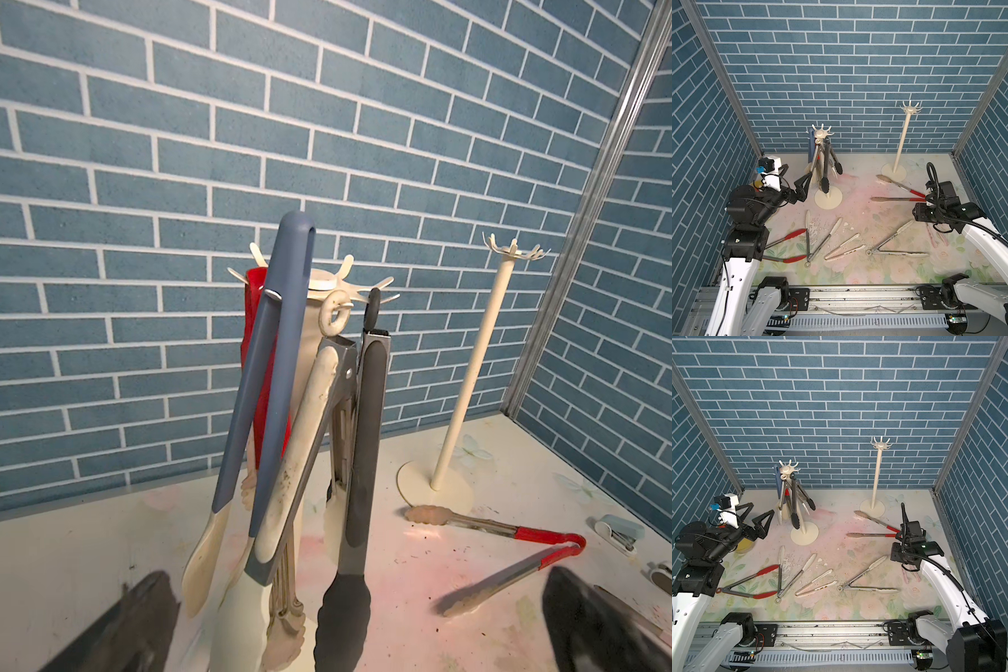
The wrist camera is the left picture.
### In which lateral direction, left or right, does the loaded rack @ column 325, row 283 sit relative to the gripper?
left

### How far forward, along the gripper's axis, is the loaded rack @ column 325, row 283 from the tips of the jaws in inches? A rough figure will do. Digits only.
5

